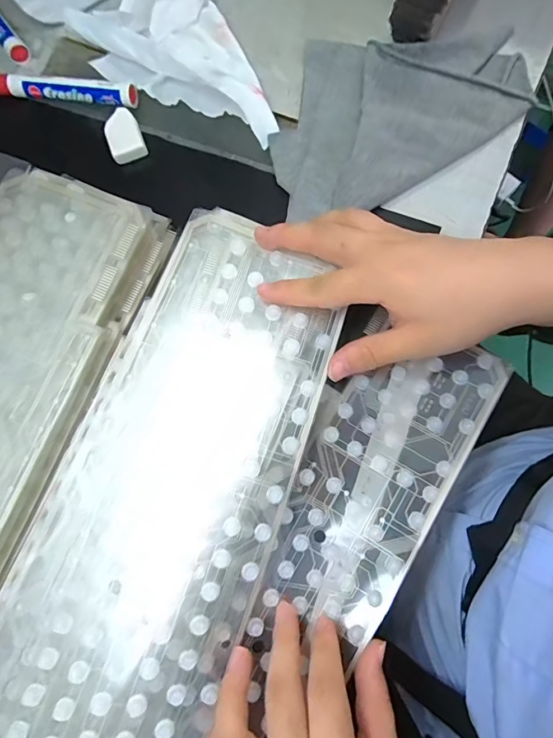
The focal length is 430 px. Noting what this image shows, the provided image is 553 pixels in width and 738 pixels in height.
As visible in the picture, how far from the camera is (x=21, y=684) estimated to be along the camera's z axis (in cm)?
25.6

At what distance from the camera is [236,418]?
277mm

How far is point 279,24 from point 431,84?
14.3 cm

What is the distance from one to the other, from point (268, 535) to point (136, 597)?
0.279 ft

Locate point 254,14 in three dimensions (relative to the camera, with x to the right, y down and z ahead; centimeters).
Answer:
(-1.7, -30.0, 37.2)

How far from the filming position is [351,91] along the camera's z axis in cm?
34.3

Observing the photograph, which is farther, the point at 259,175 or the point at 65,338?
the point at 259,175

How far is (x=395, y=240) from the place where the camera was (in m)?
0.254

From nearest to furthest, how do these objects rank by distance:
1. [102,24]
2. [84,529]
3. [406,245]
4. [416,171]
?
[406,245] < [84,529] < [416,171] < [102,24]

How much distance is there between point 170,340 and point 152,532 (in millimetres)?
122

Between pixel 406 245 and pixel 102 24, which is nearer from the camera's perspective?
pixel 406 245

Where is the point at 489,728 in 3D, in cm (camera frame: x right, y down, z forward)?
(12.4, 20.8, 23.5)

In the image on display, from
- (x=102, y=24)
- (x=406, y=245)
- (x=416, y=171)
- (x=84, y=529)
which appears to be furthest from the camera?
(x=102, y=24)

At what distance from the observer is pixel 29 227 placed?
0.299 metres

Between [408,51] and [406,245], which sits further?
[408,51]

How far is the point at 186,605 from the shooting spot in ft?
0.832

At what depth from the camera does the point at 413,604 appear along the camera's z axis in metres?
0.373

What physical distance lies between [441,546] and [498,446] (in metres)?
0.118

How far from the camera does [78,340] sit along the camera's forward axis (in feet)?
0.917

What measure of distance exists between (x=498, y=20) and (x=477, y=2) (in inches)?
0.99

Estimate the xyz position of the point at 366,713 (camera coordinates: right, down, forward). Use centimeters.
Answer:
(5.1, 19.4, 23.4)

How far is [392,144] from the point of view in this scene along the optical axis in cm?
31.7

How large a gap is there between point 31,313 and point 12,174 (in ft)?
0.345
